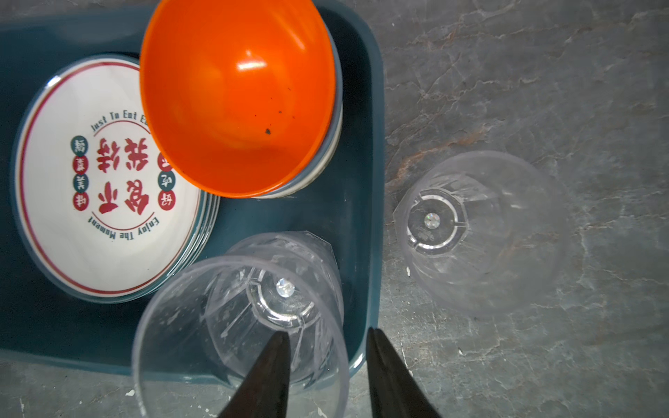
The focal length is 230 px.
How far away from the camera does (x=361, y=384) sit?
224 mm

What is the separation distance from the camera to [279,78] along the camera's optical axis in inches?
5.83

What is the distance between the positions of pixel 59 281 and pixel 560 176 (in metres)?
0.451

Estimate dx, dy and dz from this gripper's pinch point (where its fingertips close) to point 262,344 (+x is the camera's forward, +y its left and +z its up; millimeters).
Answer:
(66, 43, -38)

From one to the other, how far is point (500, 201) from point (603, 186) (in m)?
0.082

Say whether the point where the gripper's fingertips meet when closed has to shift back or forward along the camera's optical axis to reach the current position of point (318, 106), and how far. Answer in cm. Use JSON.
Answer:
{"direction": "forward", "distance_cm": 3.5}

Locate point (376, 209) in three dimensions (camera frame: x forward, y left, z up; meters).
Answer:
(0.149, -0.031, -0.001)

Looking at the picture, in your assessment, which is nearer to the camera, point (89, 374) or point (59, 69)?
point (59, 69)

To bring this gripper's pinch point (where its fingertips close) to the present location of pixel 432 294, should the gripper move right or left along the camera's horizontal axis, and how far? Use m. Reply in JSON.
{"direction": "right", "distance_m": 0.099}

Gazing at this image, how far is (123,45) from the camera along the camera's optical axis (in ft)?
0.641

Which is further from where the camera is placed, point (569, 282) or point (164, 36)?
point (569, 282)

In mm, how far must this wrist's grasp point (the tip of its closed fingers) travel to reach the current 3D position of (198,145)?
129

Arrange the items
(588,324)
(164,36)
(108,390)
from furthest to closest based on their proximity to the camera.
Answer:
(108,390), (588,324), (164,36)

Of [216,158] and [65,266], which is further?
[65,266]

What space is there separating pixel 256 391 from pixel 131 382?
1.004ft

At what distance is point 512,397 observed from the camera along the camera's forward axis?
8.19 inches

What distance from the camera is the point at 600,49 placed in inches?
7.74

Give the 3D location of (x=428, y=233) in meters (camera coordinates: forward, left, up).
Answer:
(0.214, -0.093, -0.023)

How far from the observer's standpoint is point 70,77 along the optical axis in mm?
209

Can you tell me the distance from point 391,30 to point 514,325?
0.274 metres

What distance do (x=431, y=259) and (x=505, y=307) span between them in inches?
2.90

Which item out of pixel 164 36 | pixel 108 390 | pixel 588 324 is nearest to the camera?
pixel 164 36

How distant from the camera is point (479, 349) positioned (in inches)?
8.31

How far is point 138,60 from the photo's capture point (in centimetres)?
19.5

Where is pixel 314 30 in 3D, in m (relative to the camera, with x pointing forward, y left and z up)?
(0.117, 0.006, 0.083)

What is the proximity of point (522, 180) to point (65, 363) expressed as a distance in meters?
0.394

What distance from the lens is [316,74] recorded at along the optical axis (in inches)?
4.94
